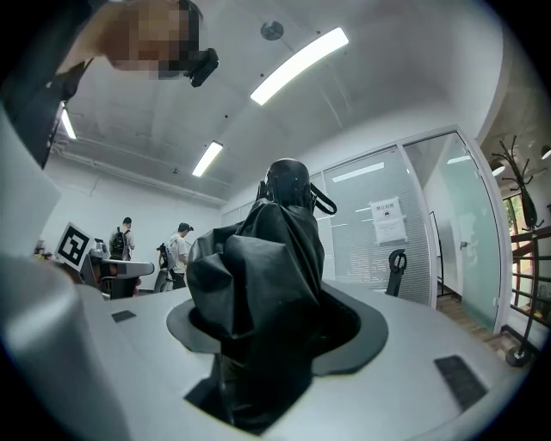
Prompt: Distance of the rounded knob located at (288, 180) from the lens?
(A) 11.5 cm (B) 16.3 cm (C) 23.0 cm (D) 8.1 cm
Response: (A)

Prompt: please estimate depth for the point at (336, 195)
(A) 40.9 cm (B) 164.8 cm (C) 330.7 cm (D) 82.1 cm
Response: (B)

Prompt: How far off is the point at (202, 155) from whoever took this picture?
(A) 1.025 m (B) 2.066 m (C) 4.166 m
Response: (B)

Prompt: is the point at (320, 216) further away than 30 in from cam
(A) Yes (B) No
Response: (A)

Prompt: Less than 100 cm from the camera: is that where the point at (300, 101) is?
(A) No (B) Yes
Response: (A)

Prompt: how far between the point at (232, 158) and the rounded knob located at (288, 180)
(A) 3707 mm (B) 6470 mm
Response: (A)

